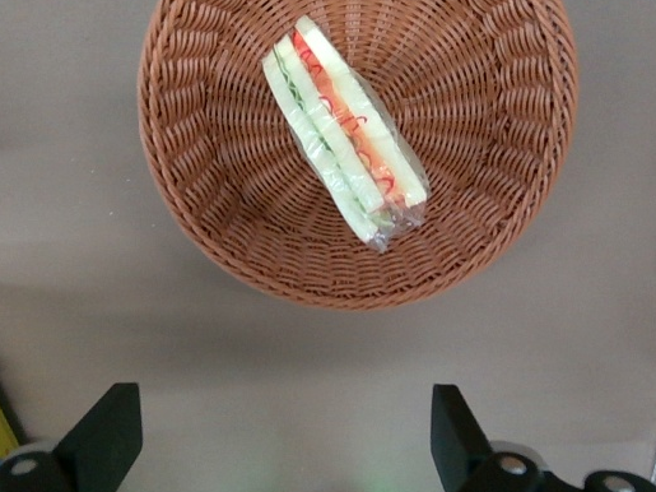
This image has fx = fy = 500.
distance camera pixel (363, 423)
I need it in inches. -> 21.1 inches
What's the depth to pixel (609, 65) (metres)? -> 0.363 metres
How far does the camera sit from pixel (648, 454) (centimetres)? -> 55.8 centimetres
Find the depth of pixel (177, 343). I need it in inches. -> 19.1 inches
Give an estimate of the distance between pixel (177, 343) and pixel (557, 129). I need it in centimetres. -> 38.0 centimetres
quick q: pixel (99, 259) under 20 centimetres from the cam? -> No
